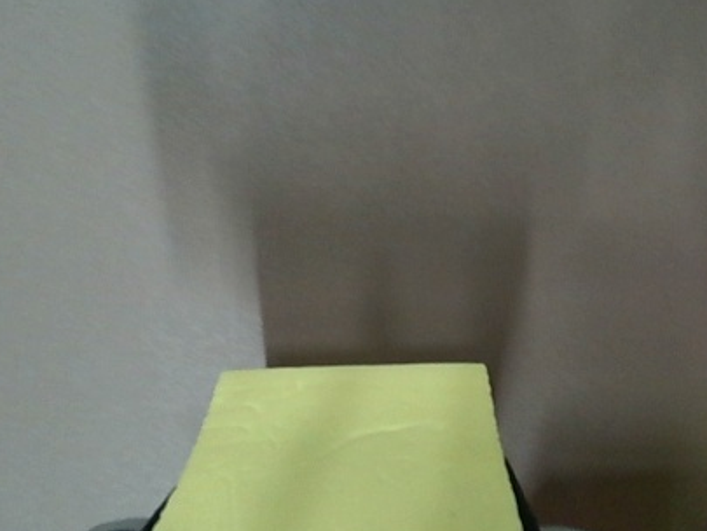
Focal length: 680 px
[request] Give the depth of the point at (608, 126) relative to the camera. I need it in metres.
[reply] 0.175 m
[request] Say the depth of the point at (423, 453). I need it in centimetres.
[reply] 13.3 cm
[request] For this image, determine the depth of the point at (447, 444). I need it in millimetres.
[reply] 136 mm
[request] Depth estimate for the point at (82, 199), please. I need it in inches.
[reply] 7.2 in
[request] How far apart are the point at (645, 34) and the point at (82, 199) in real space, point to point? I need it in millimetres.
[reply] 153 mm
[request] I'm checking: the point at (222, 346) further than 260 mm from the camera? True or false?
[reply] false
